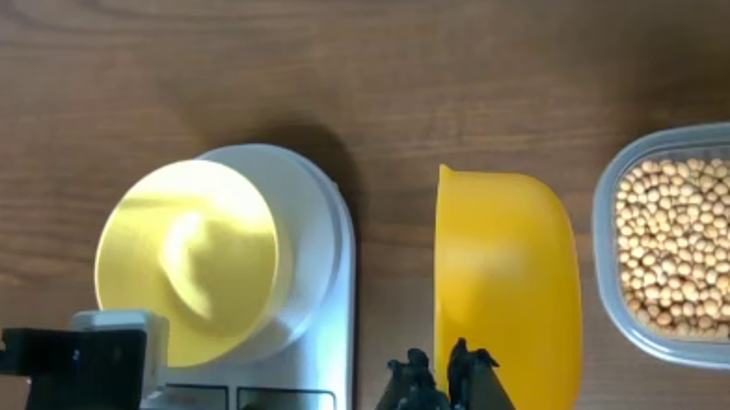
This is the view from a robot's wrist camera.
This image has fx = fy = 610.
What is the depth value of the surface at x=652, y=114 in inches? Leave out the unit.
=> 14.6
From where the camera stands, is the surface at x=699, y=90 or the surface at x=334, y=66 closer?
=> surface at x=699, y=90
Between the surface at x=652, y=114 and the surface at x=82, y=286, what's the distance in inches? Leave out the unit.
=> 16.9
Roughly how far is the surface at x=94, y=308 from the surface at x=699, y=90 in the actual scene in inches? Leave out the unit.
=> 17.9
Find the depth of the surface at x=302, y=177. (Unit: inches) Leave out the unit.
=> 15.6
